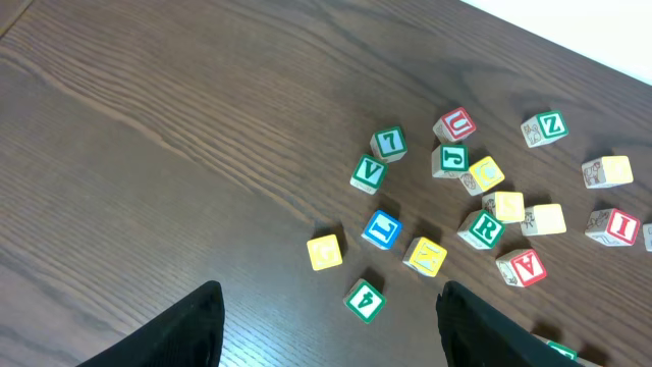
[request] The red-faced cube near (453,127) should sit in the middle of the final image. Trimming is not allowed, only adding canvas: which side, right or left? Return JSON.
[reply] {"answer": "right"}
[request] If a plate must go to the right of both the yellow cube near (324,254) and the red-faced cube near (453,127) in the image, which one must it go beside, the yellow cube near (324,254) or the red-faced cube near (453,127)? Return JSON.
[reply] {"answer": "the red-faced cube"}
